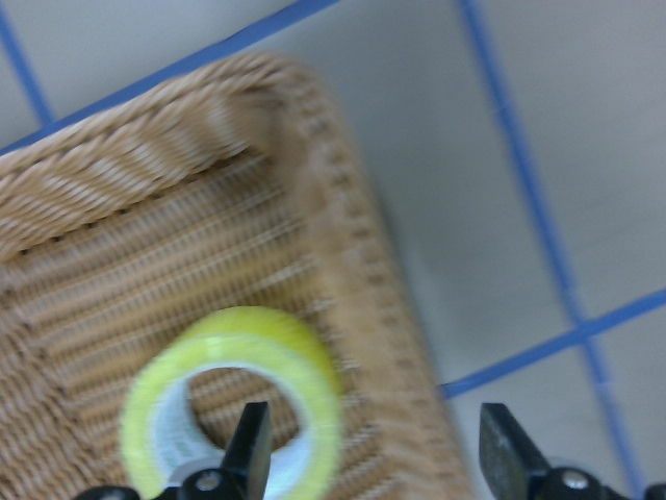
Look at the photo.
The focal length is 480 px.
how much to nudge the hand left or right for the yellow tape roll
A: 1.9 inches left B: 1.9 inches right
A
